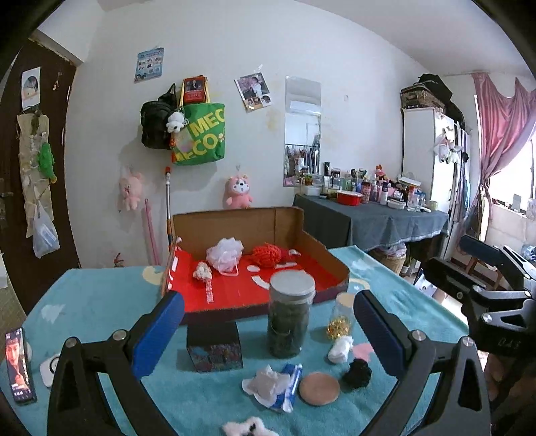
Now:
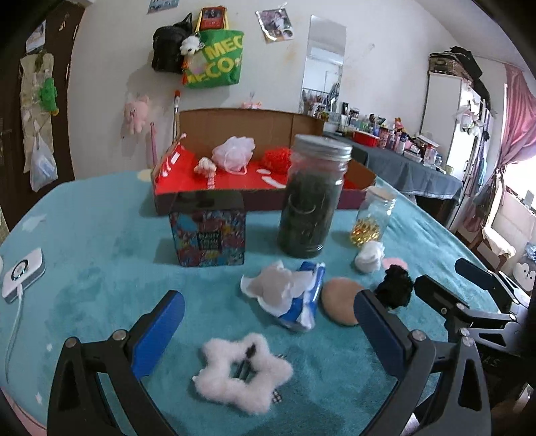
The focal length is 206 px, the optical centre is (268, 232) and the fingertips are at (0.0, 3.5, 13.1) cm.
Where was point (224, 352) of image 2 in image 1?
[236, 430]
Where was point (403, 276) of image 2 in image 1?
[362, 367]
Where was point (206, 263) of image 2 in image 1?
[216, 369]
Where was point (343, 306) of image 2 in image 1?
[315, 394]
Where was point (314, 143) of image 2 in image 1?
[284, 295]
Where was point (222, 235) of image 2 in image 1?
[225, 355]
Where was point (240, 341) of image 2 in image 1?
[245, 422]
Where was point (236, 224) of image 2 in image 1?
[234, 350]
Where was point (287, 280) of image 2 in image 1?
[273, 382]
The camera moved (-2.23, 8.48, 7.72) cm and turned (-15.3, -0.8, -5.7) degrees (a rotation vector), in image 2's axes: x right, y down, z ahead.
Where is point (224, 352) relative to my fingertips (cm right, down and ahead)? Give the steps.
Match in image 1: (236, 430)
Lens distortion: too large to triangulate
Depth ≈ 11.8 cm
Right of the camera ≈ -2.9 cm
Down from the camera ≈ 7.9 cm
From the fingertips = (right, down, depth) - fingertips = (-2.9, 7.9, 11.8) - (0.0, 3.5, 13.1) = (-2.9, 4.4, -1.3) cm
Between the fingers? no
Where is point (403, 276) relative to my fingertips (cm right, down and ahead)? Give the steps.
Match in image 1: (362, 367)
Lens distortion: large, but it mostly cancels out here
Corrected for the turn = (362, 367) rotated by (15.3, 0.8, 5.7) degrees = (344, 307)
Shift in x = 344 - 403 = -59 px
Pixels from centre = 344 - 268 = 76 px
Depth = (focal length * move right - pixels from centre * move ahead) / shift = (206 * (-2.23) - 76 * 7.72) / (-59) = (-459.38 - 586.72) / (-59) = -1046.1 / (-59) = 17.7 cm
Right of the camera ≈ 14.0 cm
Down from the camera ≈ 4.6 cm
From the fingertips = (right, down, depth) - fingertips = (14.0, 4.6, 17.7) - (0.0, 3.5, 13.1) = (14.0, 1.1, 4.6) cm
Between the fingers? no
